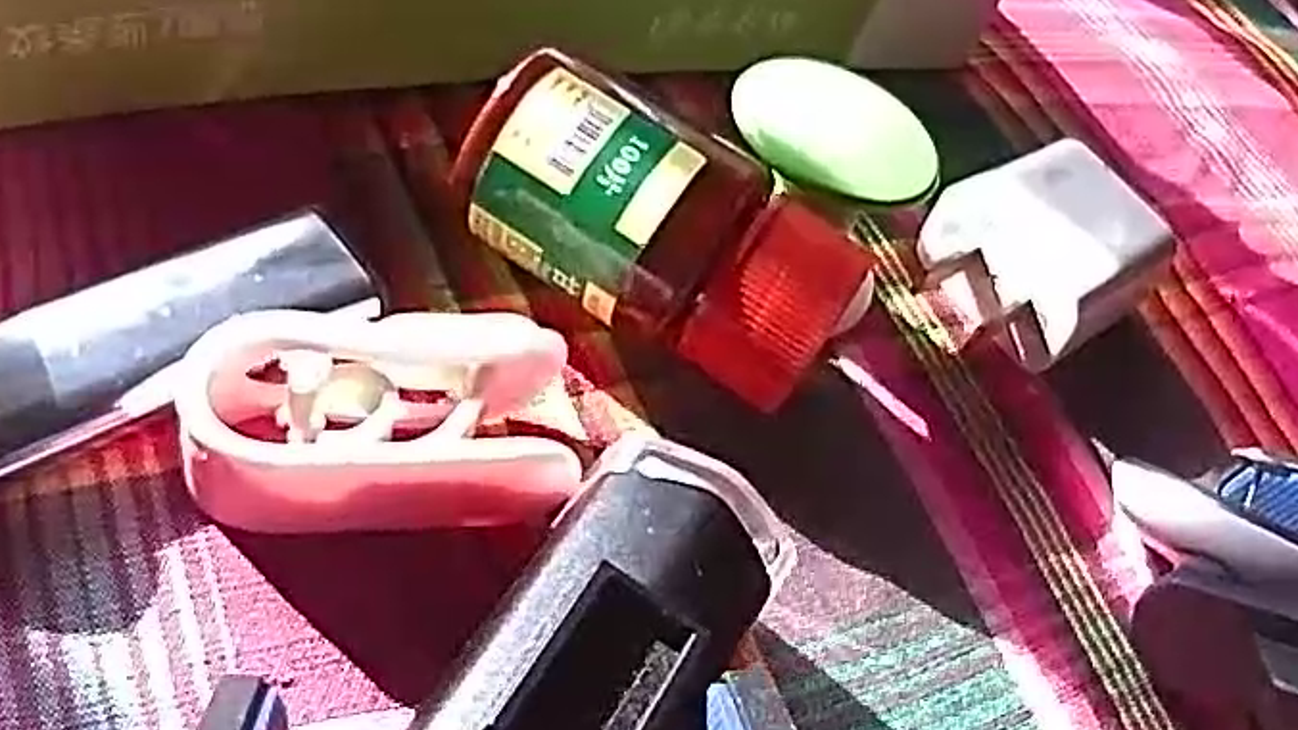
> If a robot wrongly reported which side of the red-capped amber bottle @ column 613, row 198 the pink clip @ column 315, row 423 is on, what did it report, right or left?
right
> To push the red-capped amber bottle @ column 613, row 198 toward the pink clip, should I put my hand on the left or right side of the red-capped amber bottle @ column 613, row 198, as seen from the camera?
right
